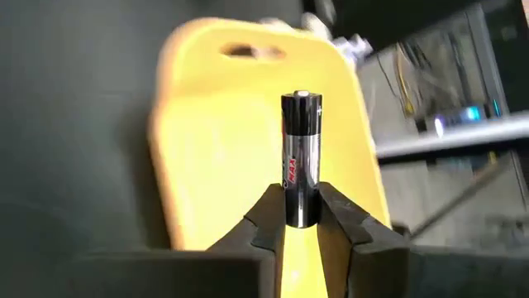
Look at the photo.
- the silvery-and-black battery maximum length: 1.9 in
- required jaw opening for the silvery-and-black battery: 0.5 in
- camera depth of the silvery-and-black battery: 3.6 in
